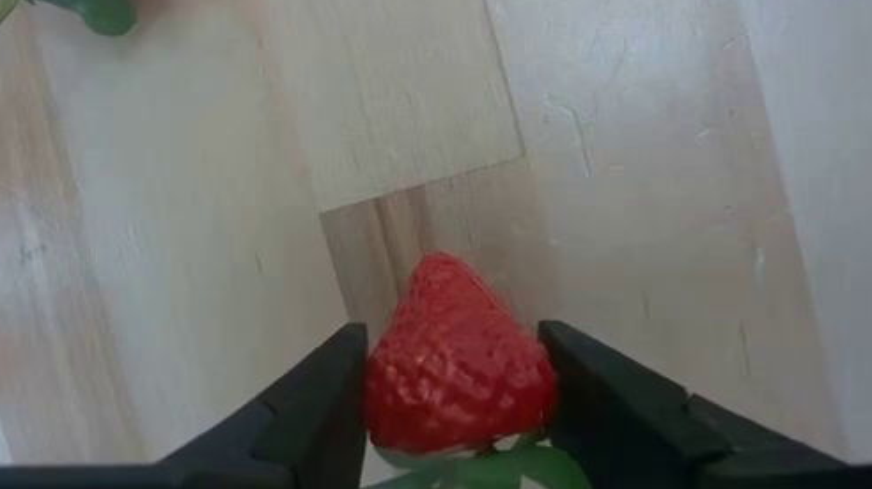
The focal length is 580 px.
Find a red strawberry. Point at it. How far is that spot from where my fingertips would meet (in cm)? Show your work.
Where the fingertips would meet: pixel (455, 342), depth ~ 10.9 cm
Red strawberry: pixel (458, 371), depth ~ 8.7 cm
Forward = object depth - fingertip depth = 8.7 - 10.9 = -2.2 cm
Right of the fingertips ~ -0.2 cm
Down from the fingertips ~ 0.1 cm
Distance = sqrt(forward**2 + right**2 + down**2) = sqrt((-2.2)**2 + (-0.2)**2 + 0.1**2) = 2.2 cm
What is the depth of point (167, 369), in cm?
12.9
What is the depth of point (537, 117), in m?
0.118
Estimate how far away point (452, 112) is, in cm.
12.1
